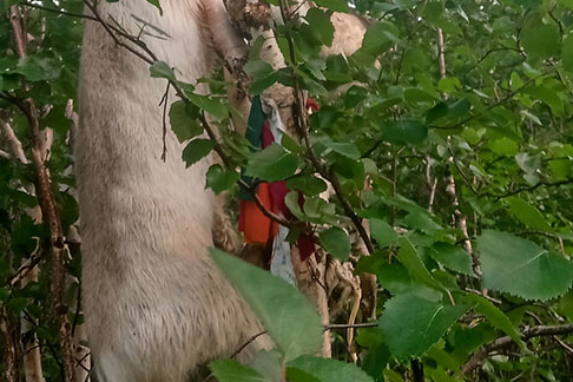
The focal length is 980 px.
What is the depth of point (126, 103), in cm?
161.1
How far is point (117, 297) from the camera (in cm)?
153.8
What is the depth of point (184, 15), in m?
1.70
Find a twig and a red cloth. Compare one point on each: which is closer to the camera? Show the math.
Twig: pixel (558, 329), depth ≈ 132.5 cm
Red cloth: pixel (274, 204), depth ≈ 153.4 cm
Depths: 132.5 < 153.4
Closer to the camera: twig
